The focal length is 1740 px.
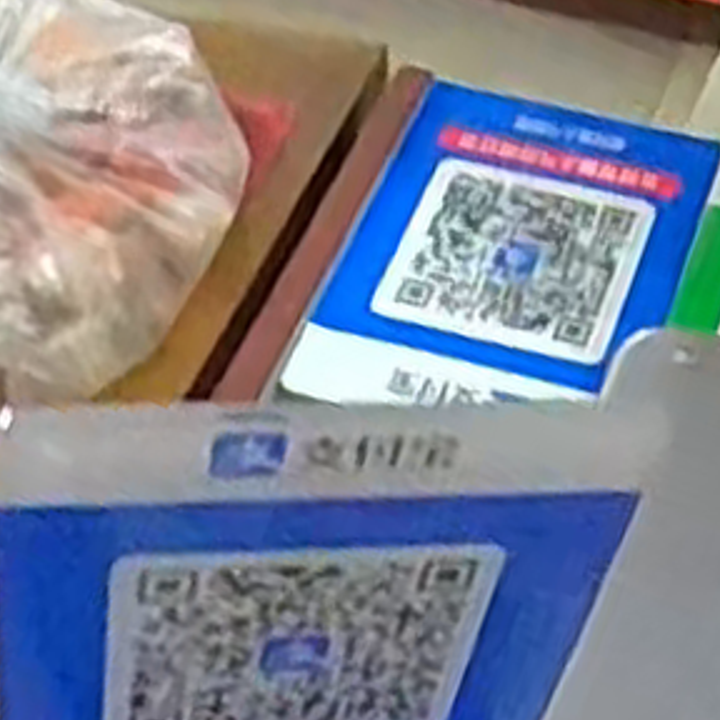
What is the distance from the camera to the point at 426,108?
85.9cm

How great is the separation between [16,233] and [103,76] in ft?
0.355

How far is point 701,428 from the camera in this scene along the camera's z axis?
56.1 cm

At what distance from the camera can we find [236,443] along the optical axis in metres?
0.230

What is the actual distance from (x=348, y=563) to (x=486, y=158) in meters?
0.595

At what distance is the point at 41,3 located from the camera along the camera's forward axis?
0.802 metres

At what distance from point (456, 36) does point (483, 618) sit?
86.31 inches

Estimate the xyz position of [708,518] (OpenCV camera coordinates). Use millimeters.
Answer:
(109, 50, 536)

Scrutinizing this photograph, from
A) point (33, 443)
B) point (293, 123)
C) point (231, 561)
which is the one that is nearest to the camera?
point (33, 443)

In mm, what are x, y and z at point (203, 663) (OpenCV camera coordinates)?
(-24, 47, 271)

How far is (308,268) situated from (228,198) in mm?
47

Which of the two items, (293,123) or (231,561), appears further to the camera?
(293,123)

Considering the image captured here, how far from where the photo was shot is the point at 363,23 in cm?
245.1

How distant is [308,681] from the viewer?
10.98 inches

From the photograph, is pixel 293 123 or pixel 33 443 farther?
pixel 293 123

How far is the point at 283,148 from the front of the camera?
2.803 feet

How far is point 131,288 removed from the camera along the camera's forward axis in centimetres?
74.4

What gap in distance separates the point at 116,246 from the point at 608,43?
169.3 centimetres

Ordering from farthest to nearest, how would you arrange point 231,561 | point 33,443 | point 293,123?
point 293,123
point 231,561
point 33,443

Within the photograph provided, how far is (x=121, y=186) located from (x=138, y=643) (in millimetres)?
527

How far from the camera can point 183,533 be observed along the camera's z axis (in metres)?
0.245

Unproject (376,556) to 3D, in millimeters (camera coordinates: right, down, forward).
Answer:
(2, 29, 256)
